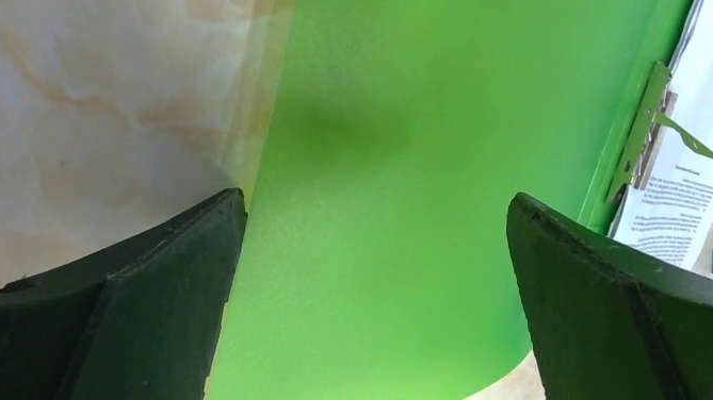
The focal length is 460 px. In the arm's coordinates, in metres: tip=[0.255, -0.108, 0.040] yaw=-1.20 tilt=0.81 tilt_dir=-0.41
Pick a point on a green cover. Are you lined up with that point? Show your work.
Green cover: pixel (493, 3)
Going straight down, the gripper lands at: (329, 179)
Offset right in the picture ≈ 0.079 m
Offset up in the picture ≈ 0.060 m
Picture right, in the arm's axes = (cos(yaw), sin(yaw)) = (cos(-1.20), sin(-1.20)) = (0.362, -0.932)
Picture up, in the arm's axes = (-sin(yaw), cos(yaw)) = (0.932, 0.362)
Move = offset right × picture right + offset up × picture up = 0.079 × (0.362, -0.932) + 0.060 × (0.932, 0.362) = (0.085, -0.052) m
New position = tip + move = (0.255, -0.108) + (0.085, -0.052) = (0.340, -0.160) m
Distance to move = √(0.085² + (-0.052)²) = 0.100 m
Lined up (within 0.02 m)? 0.100 ≥ 0.02, so no
